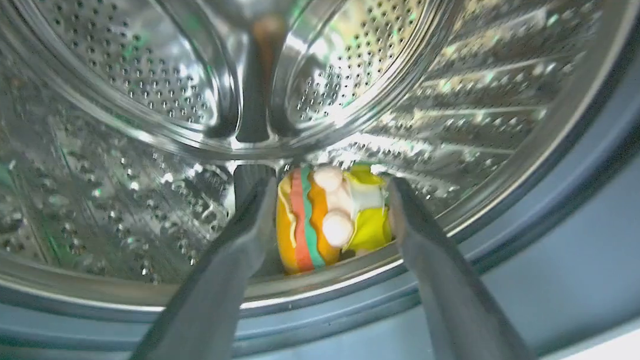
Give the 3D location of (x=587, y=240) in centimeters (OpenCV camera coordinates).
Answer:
(14.1, 3.2, 14.2)

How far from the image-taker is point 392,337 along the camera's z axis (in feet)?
0.671

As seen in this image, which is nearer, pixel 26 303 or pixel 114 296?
pixel 26 303

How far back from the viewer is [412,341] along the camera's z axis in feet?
0.649

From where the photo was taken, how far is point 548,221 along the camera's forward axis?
0.531ft

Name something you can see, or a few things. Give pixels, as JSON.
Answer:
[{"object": "plush toy", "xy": [328, 217]}, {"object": "steel drum", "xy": [141, 83]}]

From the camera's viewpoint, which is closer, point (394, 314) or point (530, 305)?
point (530, 305)

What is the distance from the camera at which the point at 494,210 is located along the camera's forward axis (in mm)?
191

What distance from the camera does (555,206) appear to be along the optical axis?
0.159 m

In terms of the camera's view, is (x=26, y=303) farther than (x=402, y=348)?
No

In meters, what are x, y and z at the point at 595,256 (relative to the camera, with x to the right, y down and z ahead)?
(0.142, 0.040, 0.138)

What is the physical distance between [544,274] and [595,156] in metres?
0.072

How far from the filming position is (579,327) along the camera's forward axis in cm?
13.9

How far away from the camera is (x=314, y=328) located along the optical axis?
8.92 inches

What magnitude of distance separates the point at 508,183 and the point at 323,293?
0.536 feet

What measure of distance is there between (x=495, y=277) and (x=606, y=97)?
12.1cm

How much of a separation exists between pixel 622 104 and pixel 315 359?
9.36 inches

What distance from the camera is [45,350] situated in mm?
145
